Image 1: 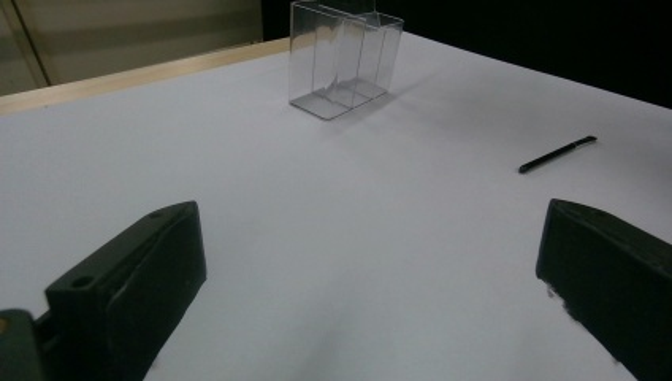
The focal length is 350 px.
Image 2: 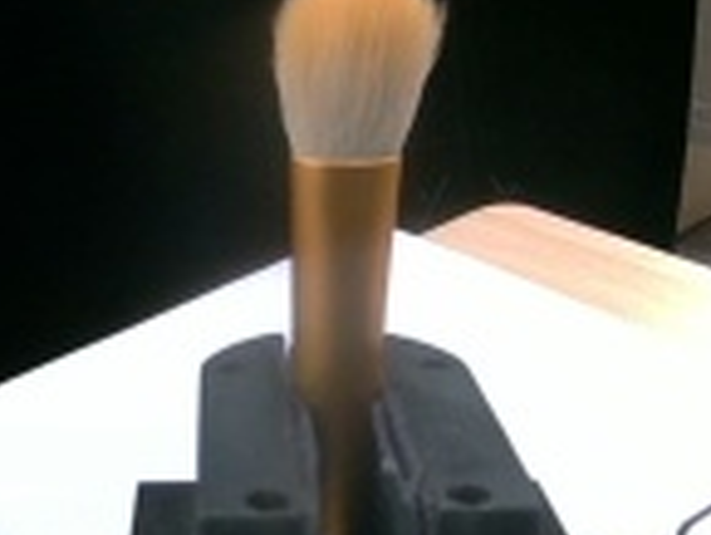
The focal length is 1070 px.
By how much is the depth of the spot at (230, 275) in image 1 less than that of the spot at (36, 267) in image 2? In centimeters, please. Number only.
105.9
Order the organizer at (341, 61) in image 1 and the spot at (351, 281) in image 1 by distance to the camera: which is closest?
spot at (351, 281) in image 1
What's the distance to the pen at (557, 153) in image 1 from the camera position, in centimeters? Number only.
35.5
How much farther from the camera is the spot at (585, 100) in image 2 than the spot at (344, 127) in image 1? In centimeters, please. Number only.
107.0
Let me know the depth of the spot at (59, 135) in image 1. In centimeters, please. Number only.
28.4
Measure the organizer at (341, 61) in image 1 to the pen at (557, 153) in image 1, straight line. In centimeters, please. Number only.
24.1
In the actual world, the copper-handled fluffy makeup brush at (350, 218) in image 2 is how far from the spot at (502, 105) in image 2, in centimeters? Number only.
147.6
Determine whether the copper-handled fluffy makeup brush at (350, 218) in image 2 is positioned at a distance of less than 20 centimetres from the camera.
yes
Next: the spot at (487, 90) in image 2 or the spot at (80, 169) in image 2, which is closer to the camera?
spot at (80, 169) in image 2
